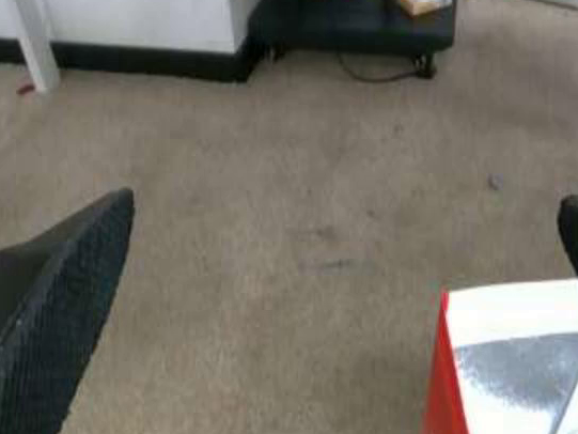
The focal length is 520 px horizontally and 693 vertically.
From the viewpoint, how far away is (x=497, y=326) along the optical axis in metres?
0.249

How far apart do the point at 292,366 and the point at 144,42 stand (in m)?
0.673

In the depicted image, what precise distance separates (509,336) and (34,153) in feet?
2.940

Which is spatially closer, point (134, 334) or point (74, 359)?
point (74, 359)

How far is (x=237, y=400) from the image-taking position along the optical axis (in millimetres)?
572

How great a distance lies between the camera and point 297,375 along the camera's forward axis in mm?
587

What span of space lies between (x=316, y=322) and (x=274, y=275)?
8.7cm

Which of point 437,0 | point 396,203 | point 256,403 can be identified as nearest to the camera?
point 256,403

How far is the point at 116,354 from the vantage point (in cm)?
63.0

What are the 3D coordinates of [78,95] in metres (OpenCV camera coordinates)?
(-0.429, -0.185, 1.053)

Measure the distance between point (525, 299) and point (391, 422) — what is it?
1.066 ft

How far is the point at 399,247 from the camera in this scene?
0.703 metres

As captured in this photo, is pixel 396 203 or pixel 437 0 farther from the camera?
pixel 437 0

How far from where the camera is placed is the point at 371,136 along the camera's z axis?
2.870 feet

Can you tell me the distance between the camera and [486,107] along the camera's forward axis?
2.961 feet

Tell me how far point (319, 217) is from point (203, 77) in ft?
1.375

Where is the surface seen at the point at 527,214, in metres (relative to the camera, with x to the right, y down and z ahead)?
(0.333, -0.002, 0.720)

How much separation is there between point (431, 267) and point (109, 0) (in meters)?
0.750

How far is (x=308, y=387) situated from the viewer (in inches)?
22.63

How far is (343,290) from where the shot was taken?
2.179ft

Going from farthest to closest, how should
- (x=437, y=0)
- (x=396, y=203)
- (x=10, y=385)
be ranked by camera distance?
1. (x=437, y=0)
2. (x=396, y=203)
3. (x=10, y=385)

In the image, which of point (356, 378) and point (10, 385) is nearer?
point (10, 385)

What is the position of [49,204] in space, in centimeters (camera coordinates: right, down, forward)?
(-38.4, -1.5, 83.5)
